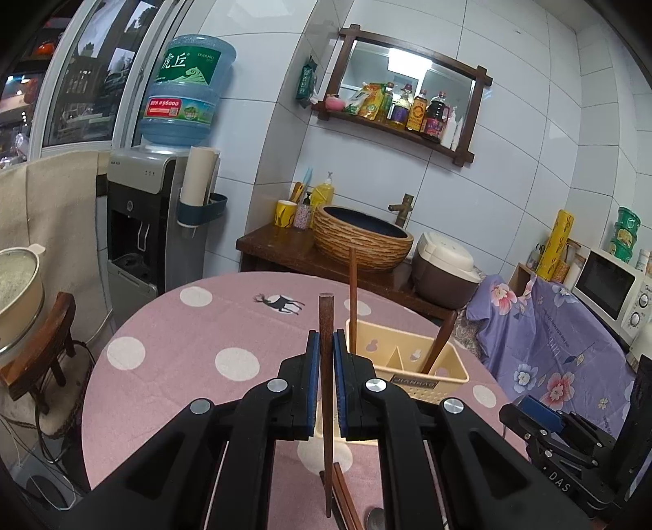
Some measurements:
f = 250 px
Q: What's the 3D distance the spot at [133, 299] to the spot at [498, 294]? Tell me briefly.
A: I get 1309 millimeters.
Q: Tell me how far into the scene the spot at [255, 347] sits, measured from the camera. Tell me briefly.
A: Somewhere near 396 millimeters.
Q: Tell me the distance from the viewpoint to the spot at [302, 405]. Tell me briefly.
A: 69 millimeters, roughly.
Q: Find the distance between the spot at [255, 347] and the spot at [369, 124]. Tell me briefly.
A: They're about 1012 millimeters apart.
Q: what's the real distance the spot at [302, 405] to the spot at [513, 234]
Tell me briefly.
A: Straight line: 1399 millimeters.
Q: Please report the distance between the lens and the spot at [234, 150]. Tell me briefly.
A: It's about 758 millimeters away.
